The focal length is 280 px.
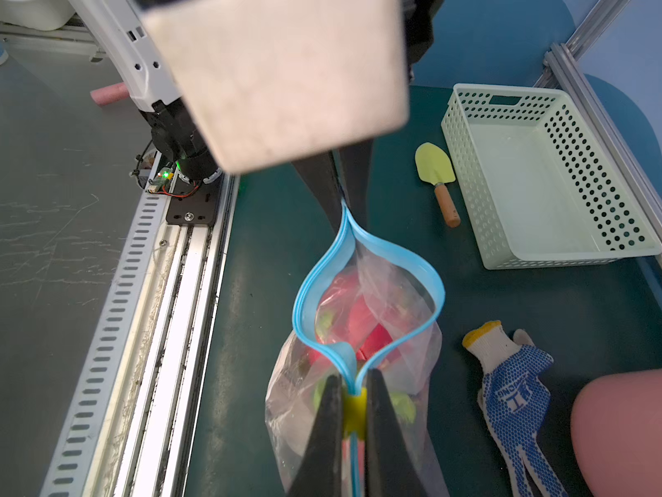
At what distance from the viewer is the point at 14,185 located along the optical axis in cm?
45.2

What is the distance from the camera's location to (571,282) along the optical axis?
0.47 metres

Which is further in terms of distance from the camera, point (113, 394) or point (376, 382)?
point (113, 394)

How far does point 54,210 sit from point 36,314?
0.503 feet

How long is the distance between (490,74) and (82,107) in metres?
0.88

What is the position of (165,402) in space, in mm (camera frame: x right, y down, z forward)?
(-199, 173, 349)

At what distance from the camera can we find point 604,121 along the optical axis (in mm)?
534

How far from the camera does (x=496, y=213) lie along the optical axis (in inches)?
16.97

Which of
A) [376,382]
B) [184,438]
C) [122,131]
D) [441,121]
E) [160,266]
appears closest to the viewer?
[376,382]

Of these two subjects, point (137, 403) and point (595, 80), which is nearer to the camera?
point (137, 403)

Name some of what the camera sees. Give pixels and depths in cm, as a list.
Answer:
- small yellow trowel [437,181]: 52.9 cm

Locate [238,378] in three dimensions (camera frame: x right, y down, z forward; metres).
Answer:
(-0.119, 0.156, 0.370)

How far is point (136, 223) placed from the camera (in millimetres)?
442

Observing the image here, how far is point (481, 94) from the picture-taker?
1.799 ft

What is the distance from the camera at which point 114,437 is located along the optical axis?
1.090ft

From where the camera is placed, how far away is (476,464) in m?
0.35

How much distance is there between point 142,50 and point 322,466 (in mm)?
380

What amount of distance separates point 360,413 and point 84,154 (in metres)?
0.62
